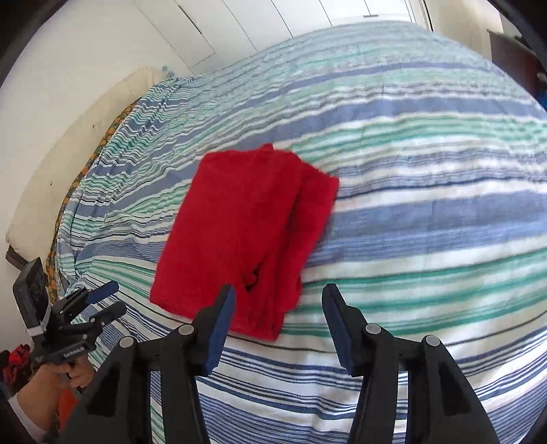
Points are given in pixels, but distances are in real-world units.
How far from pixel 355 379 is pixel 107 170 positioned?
1.073m

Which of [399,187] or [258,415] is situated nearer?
[258,415]

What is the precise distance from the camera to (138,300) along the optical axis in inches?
11.00

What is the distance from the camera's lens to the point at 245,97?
49.1 centimetres

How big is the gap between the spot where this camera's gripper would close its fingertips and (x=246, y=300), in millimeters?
57

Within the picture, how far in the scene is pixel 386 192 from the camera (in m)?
0.178

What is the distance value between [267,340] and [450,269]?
0.161m

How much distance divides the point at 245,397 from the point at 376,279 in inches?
6.03

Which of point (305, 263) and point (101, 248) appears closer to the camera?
point (305, 263)

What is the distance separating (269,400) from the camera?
0.138 metres

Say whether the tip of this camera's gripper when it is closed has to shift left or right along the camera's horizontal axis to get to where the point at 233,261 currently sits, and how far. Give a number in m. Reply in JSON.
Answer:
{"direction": "left", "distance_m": 0.040}

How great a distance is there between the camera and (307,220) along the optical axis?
0.195 m

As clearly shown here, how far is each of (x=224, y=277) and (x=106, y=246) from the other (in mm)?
546

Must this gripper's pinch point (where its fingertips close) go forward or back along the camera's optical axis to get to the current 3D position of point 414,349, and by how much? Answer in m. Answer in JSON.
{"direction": "back", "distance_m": 0.067}

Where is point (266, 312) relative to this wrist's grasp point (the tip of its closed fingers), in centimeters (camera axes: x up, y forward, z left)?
(-2.9, 3.9, 0.9)

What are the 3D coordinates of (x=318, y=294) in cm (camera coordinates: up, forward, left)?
(-4.9, 16.5, -3.4)

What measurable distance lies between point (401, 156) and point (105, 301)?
588 mm

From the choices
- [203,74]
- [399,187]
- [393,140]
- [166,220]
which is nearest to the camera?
[399,187]

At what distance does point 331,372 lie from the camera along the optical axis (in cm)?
12.8

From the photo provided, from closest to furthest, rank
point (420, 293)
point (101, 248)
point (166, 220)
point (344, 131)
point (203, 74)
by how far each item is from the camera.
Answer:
point (420, 293)
point (344, 131)
point (166, 220)
point (101, 248)
point (203, 74)

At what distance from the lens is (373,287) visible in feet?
0.481

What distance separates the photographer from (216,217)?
22.5cm

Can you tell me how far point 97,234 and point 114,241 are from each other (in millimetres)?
186

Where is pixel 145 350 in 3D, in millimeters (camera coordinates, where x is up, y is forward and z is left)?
(-47, 63, 53)

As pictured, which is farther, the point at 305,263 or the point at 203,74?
the point at 203,74

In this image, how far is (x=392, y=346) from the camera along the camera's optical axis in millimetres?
61

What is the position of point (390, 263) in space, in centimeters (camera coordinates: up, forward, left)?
(-2.3, 14.9, -9.0)
